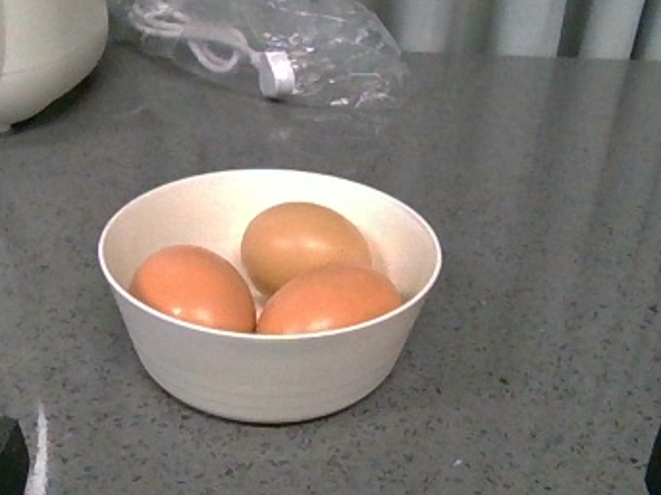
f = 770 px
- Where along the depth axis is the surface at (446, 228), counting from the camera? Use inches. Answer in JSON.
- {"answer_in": 15.4}
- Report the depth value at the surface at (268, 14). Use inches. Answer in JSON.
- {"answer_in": 22.7}
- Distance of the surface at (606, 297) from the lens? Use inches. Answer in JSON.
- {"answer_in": 13.5}
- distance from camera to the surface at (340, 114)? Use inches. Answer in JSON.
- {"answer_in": 20.9}
